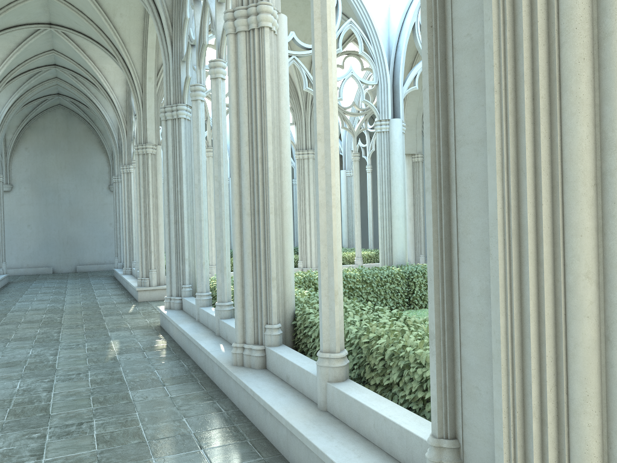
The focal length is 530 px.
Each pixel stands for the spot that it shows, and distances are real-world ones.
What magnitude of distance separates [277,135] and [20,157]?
2258 centimetres

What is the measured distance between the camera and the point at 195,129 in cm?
837

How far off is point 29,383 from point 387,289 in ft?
20.9

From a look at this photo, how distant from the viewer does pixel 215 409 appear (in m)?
5.30

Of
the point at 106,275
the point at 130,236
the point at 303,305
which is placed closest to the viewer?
the point at 303,305

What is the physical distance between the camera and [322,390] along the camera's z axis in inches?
163

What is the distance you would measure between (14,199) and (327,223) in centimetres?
2399

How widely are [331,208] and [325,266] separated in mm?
447

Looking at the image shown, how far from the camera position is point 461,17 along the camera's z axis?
91.5 inches

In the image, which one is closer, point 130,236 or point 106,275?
point 130,236

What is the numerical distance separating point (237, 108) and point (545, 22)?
396 centimetres

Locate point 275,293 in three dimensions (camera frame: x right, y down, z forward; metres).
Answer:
(-0.34, 0.63, 5.43)

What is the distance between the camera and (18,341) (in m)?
8.99

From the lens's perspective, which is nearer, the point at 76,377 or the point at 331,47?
the point at 331,47

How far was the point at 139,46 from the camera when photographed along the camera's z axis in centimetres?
1348

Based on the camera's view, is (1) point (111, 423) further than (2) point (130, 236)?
No

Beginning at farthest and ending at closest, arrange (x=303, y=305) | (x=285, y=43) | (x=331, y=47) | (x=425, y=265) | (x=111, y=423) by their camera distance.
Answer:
(x=425, y=265)
(x=303, y=305)
(x=285, y=43)
(x=111, y=423)
(x=331, y=47)

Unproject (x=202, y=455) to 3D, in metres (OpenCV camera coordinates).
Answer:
(-0.84, 1.77, 4.23)

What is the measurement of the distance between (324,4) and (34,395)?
16.8ft

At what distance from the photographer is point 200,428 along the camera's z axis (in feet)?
15.8

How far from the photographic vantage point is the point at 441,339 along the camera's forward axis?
95.5 inches

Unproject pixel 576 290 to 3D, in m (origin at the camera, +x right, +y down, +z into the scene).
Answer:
(0.99, 0.22, 1.97)

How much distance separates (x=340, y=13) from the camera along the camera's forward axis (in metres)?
11.1
